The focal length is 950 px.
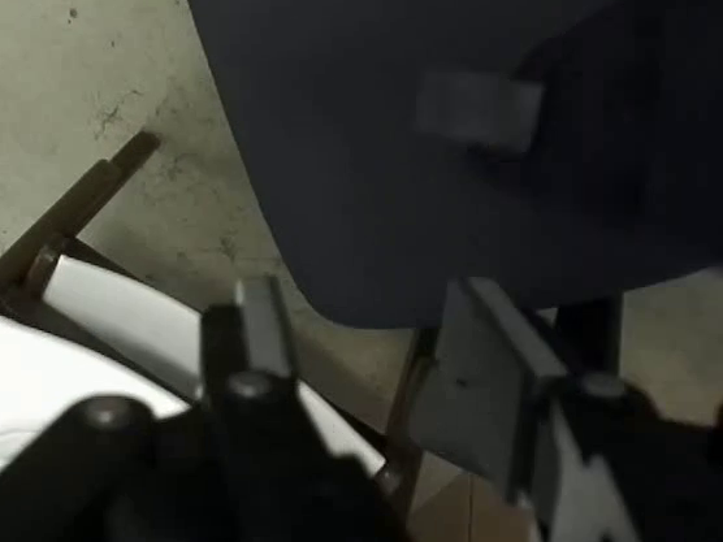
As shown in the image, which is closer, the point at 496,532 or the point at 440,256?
the point at 440,256

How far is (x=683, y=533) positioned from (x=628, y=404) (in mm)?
35

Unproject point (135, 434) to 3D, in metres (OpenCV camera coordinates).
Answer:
(-0.027, 0.020, 0.112)

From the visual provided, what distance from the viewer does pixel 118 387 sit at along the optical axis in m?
0.943

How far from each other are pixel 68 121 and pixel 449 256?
3.064 feet

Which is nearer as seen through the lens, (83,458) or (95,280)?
(83,458)

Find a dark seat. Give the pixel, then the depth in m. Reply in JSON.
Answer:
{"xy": [433, 29], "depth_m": 0.848}

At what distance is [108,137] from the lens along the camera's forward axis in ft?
5.279

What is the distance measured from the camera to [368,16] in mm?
857

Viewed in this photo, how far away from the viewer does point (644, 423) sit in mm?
132

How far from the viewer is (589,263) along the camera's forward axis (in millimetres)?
905

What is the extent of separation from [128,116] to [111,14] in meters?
0.172

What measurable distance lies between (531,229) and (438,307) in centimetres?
12.1

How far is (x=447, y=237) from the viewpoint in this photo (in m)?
0.929

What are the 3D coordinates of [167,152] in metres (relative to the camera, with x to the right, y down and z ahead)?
(-0.331, -0.202, 1.595)

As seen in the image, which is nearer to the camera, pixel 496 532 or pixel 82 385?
pixel 82 385

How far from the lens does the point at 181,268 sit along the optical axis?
1.675 meters

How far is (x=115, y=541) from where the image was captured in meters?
0.109
